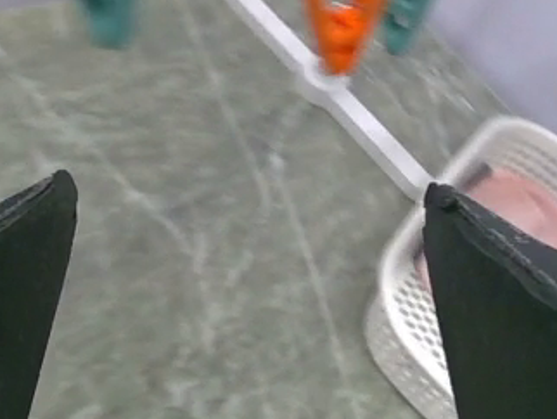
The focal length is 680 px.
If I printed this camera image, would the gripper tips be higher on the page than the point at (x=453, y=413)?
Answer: yes
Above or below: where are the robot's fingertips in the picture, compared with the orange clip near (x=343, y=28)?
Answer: below
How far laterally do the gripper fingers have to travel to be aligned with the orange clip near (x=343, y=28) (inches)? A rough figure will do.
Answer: 1 to the right
